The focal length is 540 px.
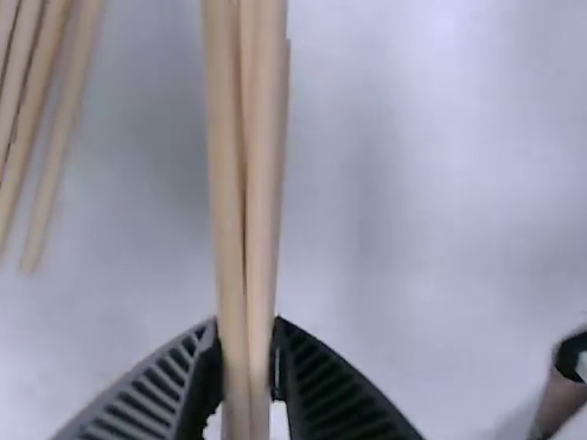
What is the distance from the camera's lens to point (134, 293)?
19.6 cm

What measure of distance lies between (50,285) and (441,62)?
15.3 cm

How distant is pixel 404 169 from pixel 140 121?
8.9 cm

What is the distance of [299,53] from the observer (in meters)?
0.164

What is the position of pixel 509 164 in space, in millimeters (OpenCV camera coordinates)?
(72, -19, 189)

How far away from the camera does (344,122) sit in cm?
17.6

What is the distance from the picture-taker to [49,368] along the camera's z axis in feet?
0.677

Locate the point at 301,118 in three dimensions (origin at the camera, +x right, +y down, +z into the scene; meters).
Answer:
(0.003, -0.032, 0.173)

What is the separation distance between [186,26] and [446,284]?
0.428ft

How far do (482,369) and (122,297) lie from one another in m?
0.149

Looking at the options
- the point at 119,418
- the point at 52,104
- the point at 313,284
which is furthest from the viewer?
the point at 313,284

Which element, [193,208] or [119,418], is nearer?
[119,418]

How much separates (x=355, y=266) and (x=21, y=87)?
0.127 meters

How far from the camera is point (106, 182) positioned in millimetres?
175

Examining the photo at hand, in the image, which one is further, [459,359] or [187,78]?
[459,359]

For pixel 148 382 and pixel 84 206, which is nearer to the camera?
pixel 148 382

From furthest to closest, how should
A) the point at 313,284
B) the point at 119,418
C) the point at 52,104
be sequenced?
1. the point at 313,284
2. the point at 52,104
3. the point at 119,418

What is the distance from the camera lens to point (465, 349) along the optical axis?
0.732 feet

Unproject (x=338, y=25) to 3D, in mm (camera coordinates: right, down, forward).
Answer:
(13, -57, 162)

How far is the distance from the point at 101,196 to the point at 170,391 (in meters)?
0.093

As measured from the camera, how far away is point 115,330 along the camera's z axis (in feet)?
0.662

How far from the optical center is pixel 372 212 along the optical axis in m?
0.192

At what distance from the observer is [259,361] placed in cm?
12.3
